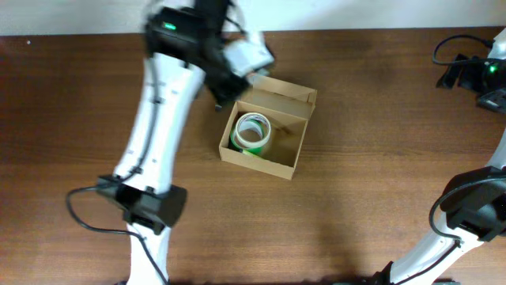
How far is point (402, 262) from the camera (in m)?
0.673
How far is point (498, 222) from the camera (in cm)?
51.4
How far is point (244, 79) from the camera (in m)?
0.617
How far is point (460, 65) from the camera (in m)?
0.700
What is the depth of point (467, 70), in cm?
67.8
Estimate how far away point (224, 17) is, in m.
0.559
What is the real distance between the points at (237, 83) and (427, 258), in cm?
43.6
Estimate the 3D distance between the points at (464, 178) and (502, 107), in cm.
25.3
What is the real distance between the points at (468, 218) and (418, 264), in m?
0.137
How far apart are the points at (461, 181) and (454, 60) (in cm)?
28.5
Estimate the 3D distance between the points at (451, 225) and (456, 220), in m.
0.012
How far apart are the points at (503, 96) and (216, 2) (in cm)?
55.7
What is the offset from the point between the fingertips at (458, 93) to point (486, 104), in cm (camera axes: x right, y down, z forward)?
0.7, 3.3, -8.2
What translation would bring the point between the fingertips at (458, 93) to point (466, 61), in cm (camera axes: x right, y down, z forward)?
-2.9, -5.1, -7.5
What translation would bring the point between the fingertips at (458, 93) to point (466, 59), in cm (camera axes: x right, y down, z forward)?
-2.9, -5.4, -7.5
